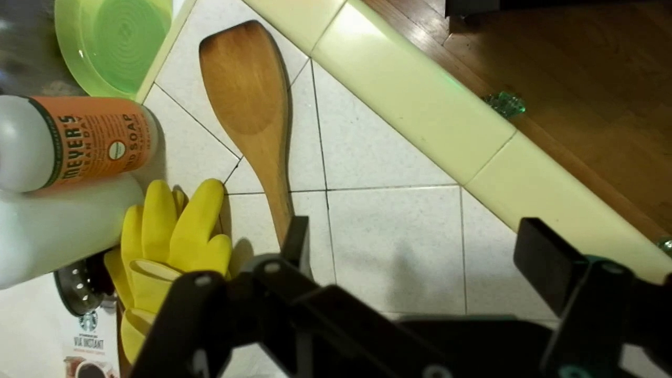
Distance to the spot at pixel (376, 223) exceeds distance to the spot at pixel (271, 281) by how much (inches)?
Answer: 8.1 in
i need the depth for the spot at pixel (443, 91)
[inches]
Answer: 10.7 in
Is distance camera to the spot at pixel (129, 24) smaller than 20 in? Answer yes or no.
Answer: yes
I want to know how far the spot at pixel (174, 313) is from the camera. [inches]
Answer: 3.7 in
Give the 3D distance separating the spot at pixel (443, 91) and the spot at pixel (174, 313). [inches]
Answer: 9.2 in
